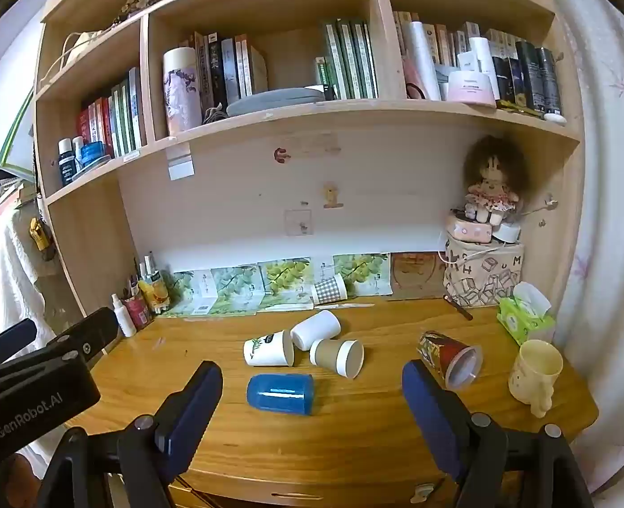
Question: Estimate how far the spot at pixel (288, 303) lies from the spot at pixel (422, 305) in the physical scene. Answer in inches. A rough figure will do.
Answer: 14

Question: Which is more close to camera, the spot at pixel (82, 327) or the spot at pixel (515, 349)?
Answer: spot at pixel (82, 327)

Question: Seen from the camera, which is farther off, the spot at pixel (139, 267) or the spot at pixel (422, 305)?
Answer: spot at pixel (139, 267)

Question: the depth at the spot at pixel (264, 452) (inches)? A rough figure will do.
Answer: 13

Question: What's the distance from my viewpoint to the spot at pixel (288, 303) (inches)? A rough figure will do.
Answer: 29

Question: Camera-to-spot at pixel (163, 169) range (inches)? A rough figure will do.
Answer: 27

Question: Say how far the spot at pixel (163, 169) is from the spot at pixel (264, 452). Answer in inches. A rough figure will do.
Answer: 29

